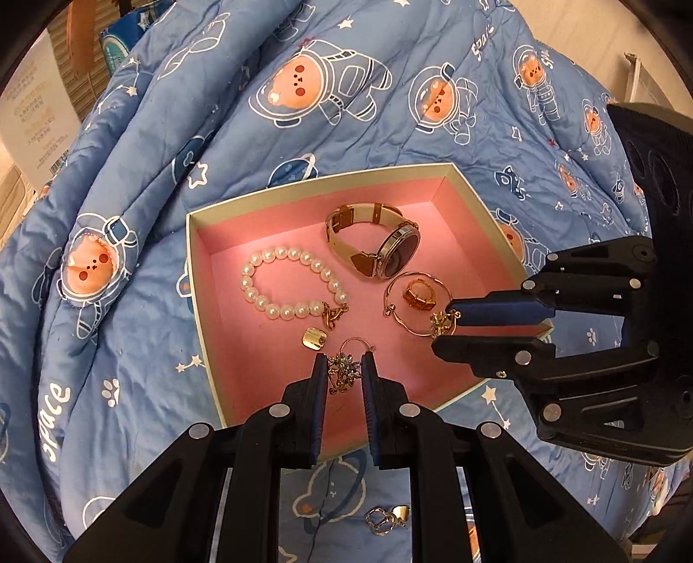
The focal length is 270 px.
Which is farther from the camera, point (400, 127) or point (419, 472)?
point (400, 127)

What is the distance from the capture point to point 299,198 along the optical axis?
165 mm

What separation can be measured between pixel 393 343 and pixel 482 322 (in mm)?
63

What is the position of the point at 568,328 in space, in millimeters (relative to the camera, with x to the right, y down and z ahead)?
(219, 36, 191)

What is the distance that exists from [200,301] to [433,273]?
0.161m

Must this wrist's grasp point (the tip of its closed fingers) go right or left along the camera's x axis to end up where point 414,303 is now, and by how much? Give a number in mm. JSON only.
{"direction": "right", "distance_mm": 47}

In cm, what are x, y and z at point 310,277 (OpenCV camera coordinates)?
(-2.4, -0.9, 18.0)

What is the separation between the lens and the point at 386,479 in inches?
5.23

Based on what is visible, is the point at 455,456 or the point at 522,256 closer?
the point at 455,456

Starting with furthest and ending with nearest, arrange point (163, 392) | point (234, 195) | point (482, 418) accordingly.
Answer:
point (234, 195)
point (482, 418)
point (163, 392)

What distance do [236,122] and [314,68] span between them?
0.234ft

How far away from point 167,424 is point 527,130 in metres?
0.519

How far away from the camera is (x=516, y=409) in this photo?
0.520 feet

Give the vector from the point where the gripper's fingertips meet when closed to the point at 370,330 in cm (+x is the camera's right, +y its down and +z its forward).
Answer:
(1.6, -0.9, 4.1)

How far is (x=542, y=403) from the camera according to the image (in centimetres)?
7.0

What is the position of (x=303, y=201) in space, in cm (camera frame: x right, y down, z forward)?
(-2.8, -6.0, 16.8)

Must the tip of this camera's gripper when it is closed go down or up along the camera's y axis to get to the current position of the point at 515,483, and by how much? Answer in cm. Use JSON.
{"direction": "down", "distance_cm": 1.7}

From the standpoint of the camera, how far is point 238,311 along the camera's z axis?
0.536 ft

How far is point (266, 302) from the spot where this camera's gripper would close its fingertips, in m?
0.067

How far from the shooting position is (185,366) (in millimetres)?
140

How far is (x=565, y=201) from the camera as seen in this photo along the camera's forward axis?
0.275 m

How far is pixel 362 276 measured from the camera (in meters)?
0.186

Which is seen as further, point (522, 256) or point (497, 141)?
point (497, 141)

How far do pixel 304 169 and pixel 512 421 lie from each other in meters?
0.265

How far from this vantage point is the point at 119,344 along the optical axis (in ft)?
0.435

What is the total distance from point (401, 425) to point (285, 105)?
20.5 centimetres

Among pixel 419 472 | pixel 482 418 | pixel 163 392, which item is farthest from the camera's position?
pixel 482 418
